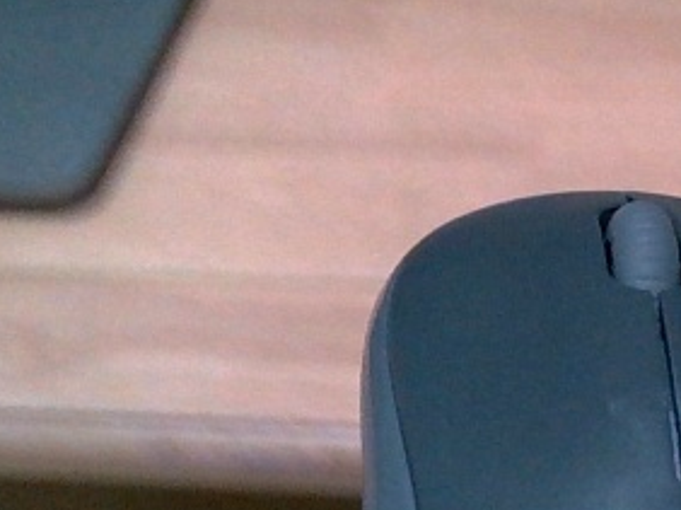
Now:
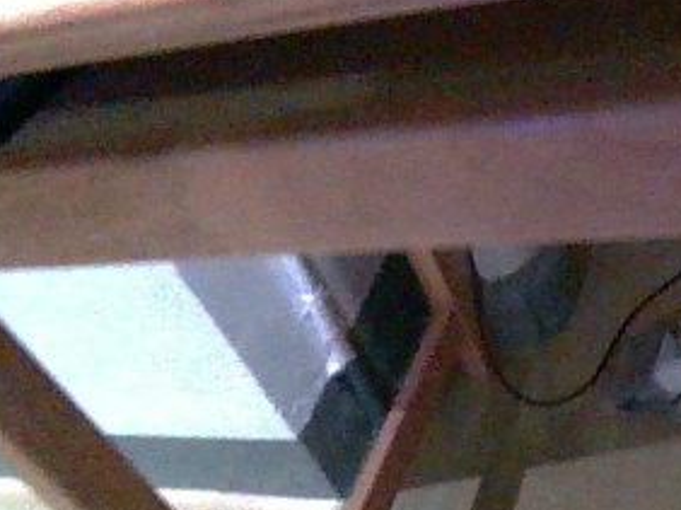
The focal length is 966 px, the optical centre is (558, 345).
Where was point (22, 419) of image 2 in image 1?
out of view
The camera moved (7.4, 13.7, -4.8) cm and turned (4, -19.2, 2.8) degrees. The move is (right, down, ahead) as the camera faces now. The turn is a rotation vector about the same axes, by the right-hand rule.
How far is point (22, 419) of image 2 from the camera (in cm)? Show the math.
Match in image 1: out of view, so can't triangulate
Estimated depth ≈ 57.0 cm
